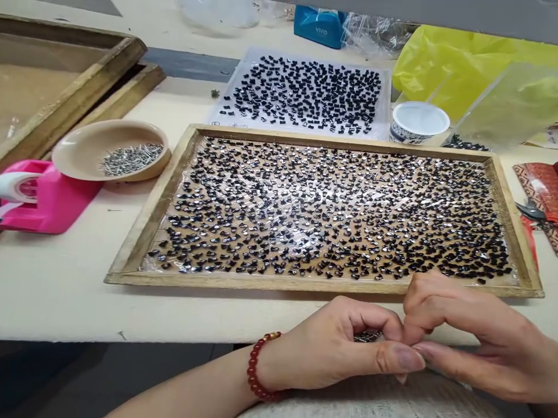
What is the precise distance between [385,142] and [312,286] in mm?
283

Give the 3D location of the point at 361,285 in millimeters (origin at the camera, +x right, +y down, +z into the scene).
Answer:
(90, 111, 183)

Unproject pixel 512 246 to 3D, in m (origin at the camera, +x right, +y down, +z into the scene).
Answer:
(0.311, 0.068, 0.168)

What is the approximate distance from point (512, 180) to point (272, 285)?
0.428m

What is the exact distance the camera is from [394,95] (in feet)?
1.003

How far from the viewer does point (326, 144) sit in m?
0.269

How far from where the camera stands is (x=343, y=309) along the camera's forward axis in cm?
14.4

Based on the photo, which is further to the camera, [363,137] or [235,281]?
[363,137]

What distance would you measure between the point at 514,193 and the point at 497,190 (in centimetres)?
5.3

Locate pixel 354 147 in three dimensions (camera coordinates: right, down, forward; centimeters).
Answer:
(11.6, -12.7, 26.0)

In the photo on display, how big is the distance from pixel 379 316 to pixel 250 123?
375mm

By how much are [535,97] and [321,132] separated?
0.291 metres

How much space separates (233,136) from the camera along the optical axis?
0.300 meters

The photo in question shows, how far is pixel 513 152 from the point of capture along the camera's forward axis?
22.7 centimetres

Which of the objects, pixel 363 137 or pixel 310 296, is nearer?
pixel 310 296

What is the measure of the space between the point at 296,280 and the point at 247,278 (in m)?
0.051

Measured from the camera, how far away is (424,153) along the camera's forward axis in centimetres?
23.7

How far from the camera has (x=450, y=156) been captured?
226 mm

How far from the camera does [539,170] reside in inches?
7.45

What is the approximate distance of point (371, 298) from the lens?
181 millimetres
